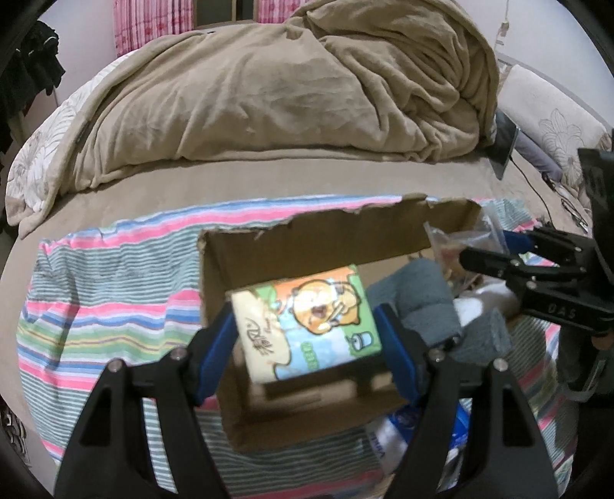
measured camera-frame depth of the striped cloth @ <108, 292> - 18.3 centimetres.
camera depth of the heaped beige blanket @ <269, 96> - 29.5 centimetres.
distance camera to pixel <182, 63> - 30.5 centimetres.
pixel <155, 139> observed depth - 28.7 centimetres.
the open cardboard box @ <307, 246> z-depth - 17.3 centimetres.
